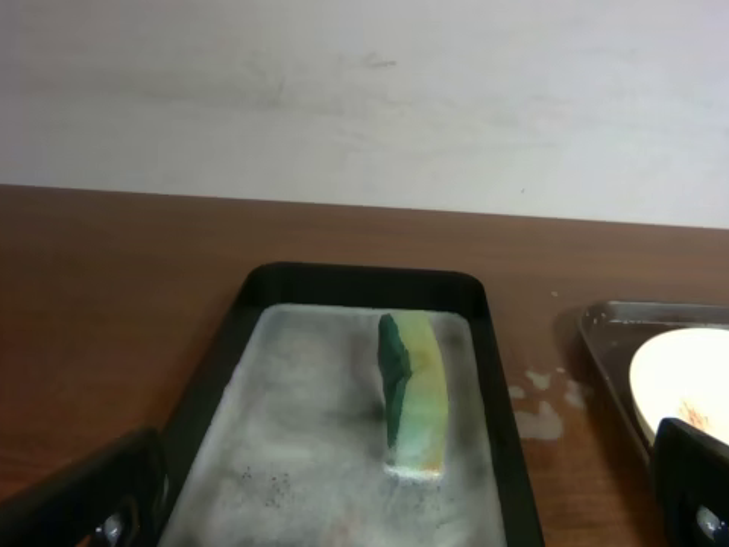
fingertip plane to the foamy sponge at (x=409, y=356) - 0.18 m
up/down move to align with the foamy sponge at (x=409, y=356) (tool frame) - down 0.10 m
